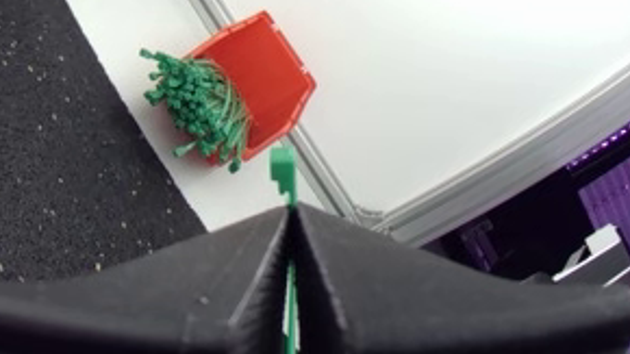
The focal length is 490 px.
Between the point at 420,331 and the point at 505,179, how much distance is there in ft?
2.731

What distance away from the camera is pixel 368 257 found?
0.070 meters

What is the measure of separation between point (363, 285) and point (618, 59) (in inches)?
34.83

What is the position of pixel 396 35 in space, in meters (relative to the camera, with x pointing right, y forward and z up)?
(0.140, 0.800, 0.235)

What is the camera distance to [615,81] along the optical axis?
28.40 inches

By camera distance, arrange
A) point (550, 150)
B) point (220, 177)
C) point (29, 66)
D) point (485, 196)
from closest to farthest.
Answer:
1. point (29, 66)
2. point (220, 177)
3. point (550, 150)
4. point (485, 196)

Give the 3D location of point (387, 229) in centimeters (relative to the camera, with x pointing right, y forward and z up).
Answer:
(13.2, 89.0, -9.7)

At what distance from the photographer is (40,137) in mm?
375

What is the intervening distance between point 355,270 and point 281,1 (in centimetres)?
81.8

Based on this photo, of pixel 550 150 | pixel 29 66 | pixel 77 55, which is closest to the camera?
pixel 29 66

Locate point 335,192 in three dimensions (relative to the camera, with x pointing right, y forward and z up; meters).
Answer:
(0.037, 0.894, -0.028)

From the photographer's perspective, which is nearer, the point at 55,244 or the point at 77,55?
the point at 55,244

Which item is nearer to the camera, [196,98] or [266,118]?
[196,98]

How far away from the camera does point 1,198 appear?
315mm

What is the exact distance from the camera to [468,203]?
2.759ft

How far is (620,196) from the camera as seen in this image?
2459 millimetres

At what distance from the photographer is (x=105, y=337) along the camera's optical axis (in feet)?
0.133

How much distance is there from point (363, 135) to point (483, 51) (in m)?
0.258

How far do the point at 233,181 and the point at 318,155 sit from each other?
258 millimetres

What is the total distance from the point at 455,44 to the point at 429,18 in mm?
63

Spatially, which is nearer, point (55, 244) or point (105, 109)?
point (55, 244)

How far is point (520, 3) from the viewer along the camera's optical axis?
738mm

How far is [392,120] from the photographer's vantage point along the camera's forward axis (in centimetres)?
85.5
